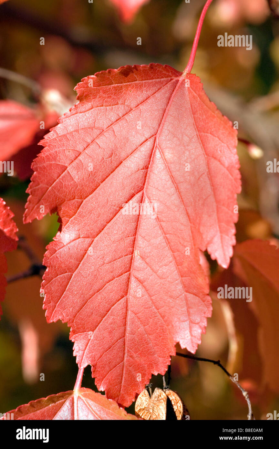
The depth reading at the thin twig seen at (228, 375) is 13.2 centimeters.
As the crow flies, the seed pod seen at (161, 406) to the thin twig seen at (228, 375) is 1.8 centimeters.
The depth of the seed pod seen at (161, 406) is 12.3 centimeters.
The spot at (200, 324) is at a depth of 12.0 centimeters.
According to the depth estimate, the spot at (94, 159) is 12.0 centimeters from the camera.
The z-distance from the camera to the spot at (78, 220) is 11.9 centimeters.
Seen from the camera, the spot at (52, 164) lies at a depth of 11.8 centimeters.
